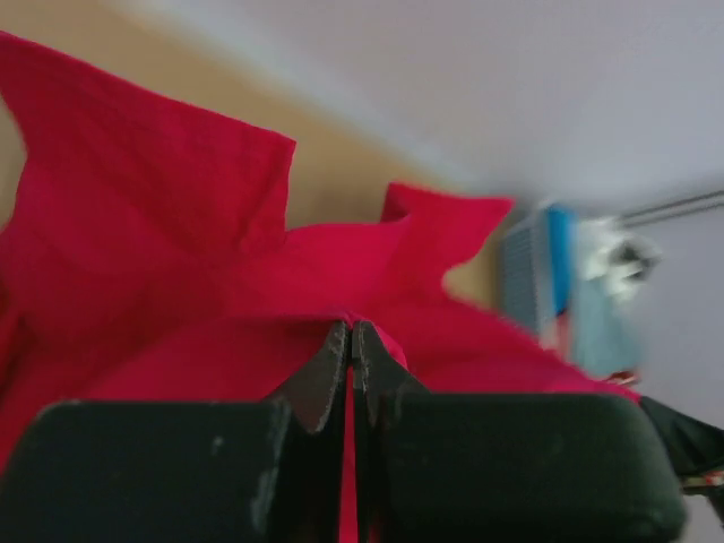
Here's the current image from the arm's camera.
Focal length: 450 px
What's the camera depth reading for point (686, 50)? 19.0 inches
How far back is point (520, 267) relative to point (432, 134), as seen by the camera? 3.6 inches
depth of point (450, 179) 28.1 inches
